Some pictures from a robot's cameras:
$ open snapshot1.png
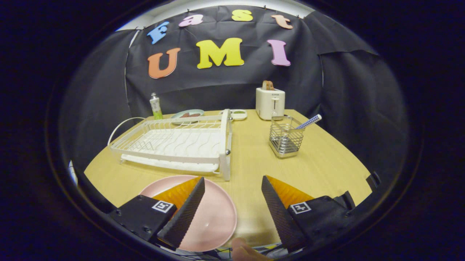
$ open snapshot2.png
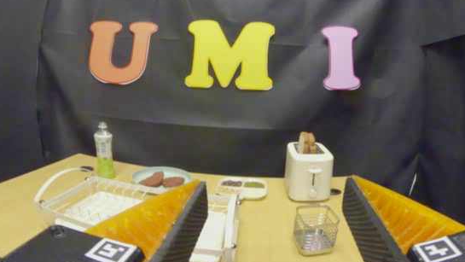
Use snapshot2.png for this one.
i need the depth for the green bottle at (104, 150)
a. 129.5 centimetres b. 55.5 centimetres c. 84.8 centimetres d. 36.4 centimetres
c
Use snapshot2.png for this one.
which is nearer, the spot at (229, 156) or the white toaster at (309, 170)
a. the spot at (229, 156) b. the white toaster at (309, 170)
b
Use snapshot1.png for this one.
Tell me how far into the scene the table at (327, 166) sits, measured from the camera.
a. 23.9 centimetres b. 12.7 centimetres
a
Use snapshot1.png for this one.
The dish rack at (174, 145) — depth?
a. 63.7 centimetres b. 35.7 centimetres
b
